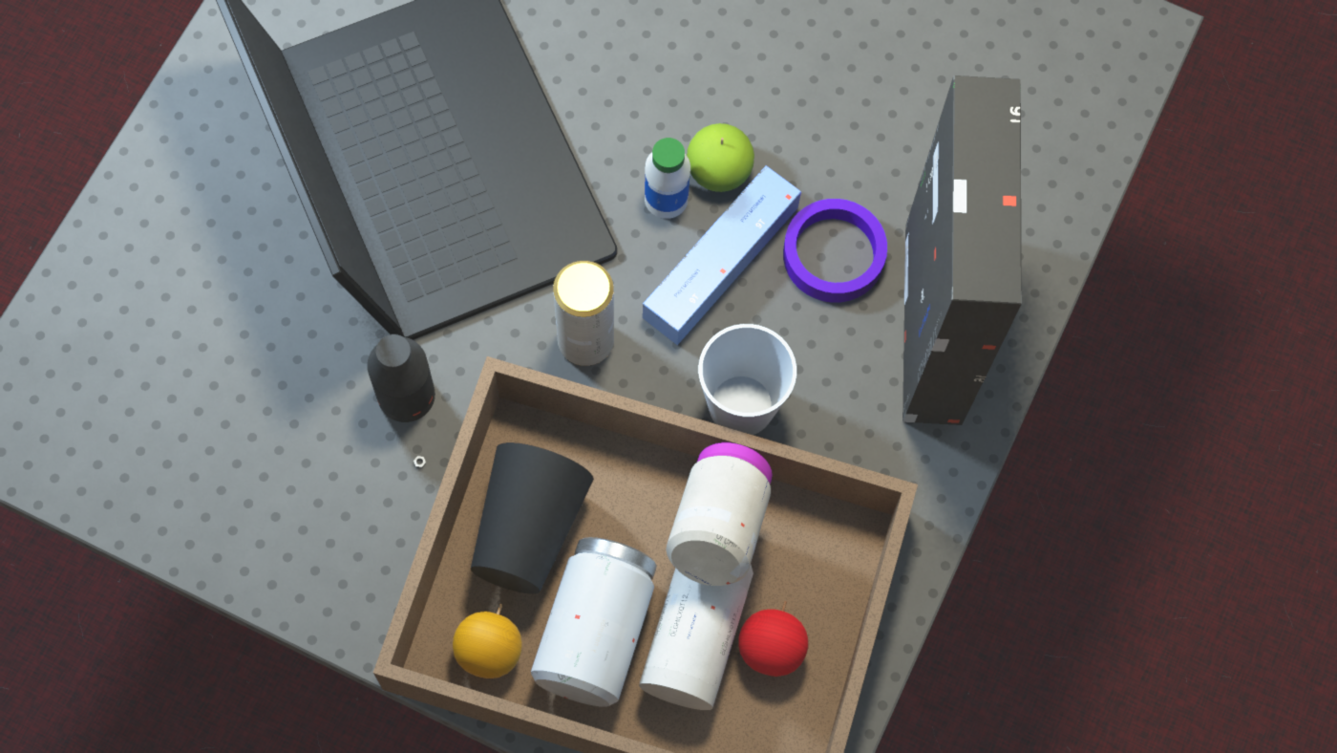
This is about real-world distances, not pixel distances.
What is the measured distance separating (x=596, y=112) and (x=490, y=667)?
0.568 metres

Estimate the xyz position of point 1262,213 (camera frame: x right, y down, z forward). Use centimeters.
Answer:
(82.1, -22.5, 285.6)

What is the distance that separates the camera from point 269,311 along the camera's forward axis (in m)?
1.941

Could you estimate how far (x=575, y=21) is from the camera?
205.1 centimetres

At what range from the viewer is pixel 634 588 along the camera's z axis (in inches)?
70.23

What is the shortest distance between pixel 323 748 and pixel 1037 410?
1.028 meters

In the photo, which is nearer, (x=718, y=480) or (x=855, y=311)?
(x=718, y=480)

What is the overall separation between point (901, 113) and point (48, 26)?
4.713 ft

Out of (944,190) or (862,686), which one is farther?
(862,686)

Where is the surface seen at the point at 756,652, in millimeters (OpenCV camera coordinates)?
(76, 238, 1785)

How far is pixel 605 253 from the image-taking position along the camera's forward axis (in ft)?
6.413

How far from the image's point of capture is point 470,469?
6.137 feet

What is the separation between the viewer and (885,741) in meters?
2.599

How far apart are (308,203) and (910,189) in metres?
0.594

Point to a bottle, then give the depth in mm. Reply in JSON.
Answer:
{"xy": [667, 179], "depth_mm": 1907}

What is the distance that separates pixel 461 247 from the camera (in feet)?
6.406

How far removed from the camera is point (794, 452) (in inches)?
71.89

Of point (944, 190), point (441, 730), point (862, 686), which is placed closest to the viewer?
point (944, 190)
